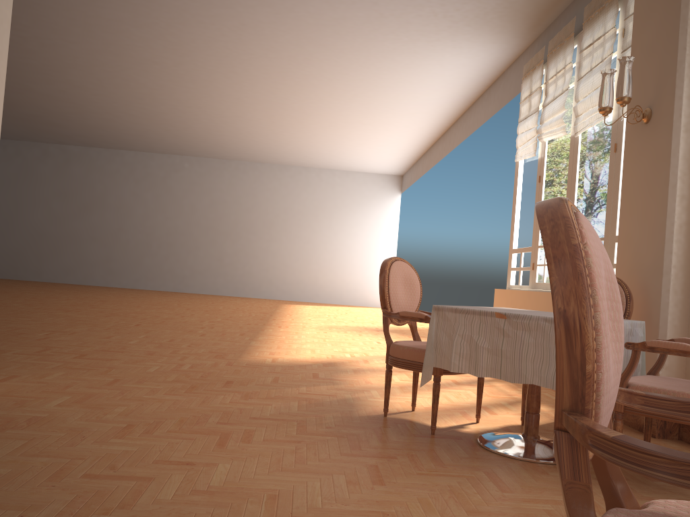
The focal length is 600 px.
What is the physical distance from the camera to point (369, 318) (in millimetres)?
12458

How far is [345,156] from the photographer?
1578 cm

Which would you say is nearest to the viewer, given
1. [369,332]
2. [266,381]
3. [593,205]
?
[266,381]

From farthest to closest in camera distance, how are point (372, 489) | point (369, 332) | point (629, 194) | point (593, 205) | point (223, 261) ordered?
point (223, 261) → point (369, 332) → point (593, 205) → point (629, 194) → point (372, 489)

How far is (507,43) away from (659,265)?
16.9ft

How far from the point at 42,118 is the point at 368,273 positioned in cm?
945

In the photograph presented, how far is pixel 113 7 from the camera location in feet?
25.0

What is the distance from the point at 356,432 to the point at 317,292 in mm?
14697

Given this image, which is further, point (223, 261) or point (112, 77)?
point (223, 261)

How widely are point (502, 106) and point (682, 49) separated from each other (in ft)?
17.6

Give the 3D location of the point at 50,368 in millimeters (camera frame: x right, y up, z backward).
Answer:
(-2013, -704, -4090)

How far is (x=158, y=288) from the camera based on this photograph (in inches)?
685

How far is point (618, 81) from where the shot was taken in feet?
12.0

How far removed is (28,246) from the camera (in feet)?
56.3

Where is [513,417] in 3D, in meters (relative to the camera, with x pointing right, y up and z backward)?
(1.05, -0.94, -3.71)

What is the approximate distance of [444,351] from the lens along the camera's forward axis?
9.51 feet

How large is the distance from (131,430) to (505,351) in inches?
68.6

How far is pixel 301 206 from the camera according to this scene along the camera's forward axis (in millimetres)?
17710

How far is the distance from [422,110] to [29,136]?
11.5 metres

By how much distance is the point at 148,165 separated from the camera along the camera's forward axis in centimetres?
1743

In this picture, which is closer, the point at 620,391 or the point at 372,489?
the point at 620,391

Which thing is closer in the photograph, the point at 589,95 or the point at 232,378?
the point at 232,378

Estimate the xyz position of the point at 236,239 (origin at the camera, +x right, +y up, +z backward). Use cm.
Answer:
(-320, 78, -1757)
